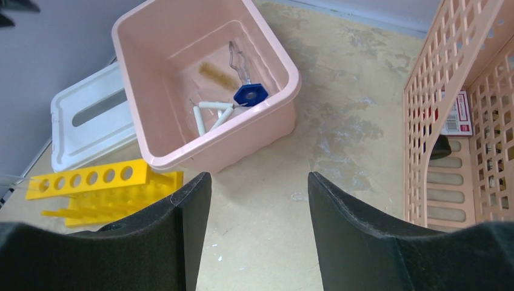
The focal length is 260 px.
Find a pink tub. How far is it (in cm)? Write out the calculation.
Position in the image: (129, 85)
Edges: (128, 100), (291, 59)
Apparent size = sqrt((291 - 128)**2 + (100 - 59)**2) = 168 px
Real size ~ 22.4 cm
Depth = focal length * real size / apparent size = 260 * 22.4 / 168 = 34.7 cm
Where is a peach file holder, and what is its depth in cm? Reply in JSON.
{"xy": [461, 60], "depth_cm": 21.3}
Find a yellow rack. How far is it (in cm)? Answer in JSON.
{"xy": [100, 188], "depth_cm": 38.8}
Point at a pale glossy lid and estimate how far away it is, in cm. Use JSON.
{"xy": [85, 130], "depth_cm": 54.3}
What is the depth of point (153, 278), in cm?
7.0
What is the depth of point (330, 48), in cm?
47.1
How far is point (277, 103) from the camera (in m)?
0.295
